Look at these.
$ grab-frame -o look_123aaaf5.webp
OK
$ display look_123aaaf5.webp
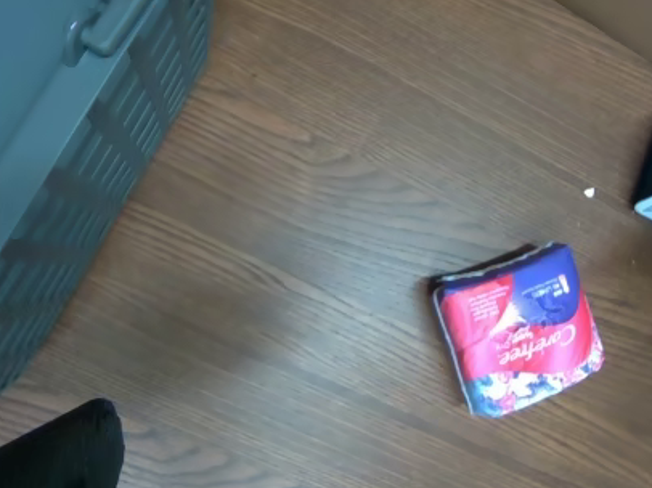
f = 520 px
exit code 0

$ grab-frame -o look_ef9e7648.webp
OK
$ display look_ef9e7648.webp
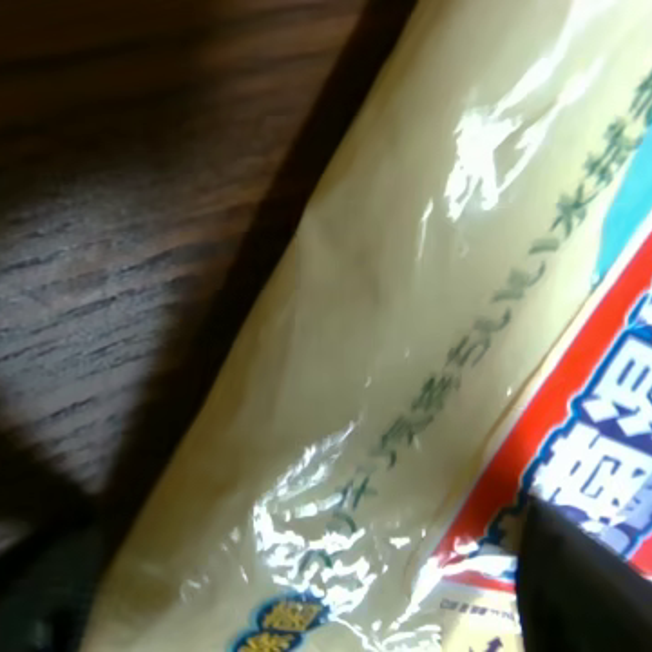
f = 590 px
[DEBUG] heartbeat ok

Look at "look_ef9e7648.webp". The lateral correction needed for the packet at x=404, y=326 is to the right.
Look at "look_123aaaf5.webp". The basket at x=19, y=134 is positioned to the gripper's left.
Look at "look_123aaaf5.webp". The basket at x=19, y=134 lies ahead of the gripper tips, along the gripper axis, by 155 millimeters.
